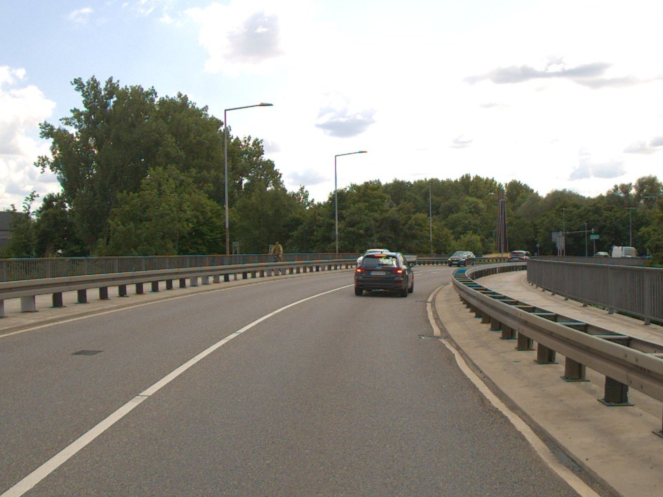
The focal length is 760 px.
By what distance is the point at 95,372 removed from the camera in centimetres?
901

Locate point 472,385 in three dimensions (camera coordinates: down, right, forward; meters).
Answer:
(1.50, 1.63, 8.77)

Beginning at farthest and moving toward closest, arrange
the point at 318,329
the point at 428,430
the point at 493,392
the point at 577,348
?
the point at 318,329 > the point at 493,392 > the point at 577,348 > the point at 428,430

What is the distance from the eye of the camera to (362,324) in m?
15.6

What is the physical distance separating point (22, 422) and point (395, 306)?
48.4ft

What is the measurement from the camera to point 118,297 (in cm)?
2108

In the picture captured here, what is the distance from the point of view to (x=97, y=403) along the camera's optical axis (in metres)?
7.28

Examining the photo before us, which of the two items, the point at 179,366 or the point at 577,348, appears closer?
the point at 577,348

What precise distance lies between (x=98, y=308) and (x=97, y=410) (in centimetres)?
1063

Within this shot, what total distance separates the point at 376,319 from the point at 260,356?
6.57 metres

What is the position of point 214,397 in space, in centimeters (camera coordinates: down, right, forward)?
(146, -120, 774)

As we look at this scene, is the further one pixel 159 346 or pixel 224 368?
pixel 159 346

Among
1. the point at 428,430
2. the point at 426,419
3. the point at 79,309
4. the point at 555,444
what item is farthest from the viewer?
the point at 79,309

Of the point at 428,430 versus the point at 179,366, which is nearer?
the point at 428,430

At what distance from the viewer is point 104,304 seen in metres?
18.3

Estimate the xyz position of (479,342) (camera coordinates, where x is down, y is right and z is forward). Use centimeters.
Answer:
(145, 240, 1230)

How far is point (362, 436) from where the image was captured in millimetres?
6477

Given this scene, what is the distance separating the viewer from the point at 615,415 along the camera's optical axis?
265 inches

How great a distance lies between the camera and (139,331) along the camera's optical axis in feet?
44.5

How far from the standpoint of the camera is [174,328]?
1411cm

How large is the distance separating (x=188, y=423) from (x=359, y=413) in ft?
5.33

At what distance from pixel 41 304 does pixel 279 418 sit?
12799 mm

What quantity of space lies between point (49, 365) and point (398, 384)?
4364 mm
